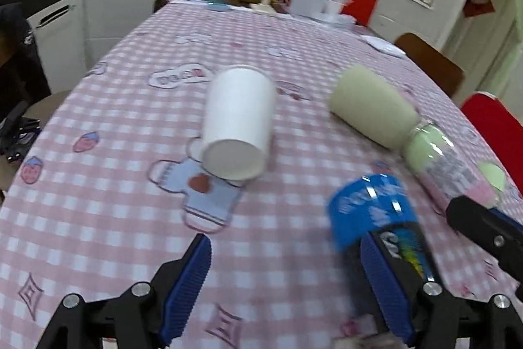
Horizontally in the image, the red chair at 507,148 is, relative to the pale green sleeve at 371,112, to the right.
Pushing the white paper cup at 238,128 to the pale green sleeve at 371,112 moves it, in depth from the camera, farther
Left/right direction to push the white paper cup at 238,128 to the pale green sleeve at 371,112: right.
the red chair at 507,148 is the destination; in depth from the camera, the white paper cup at 238,128 goes farther
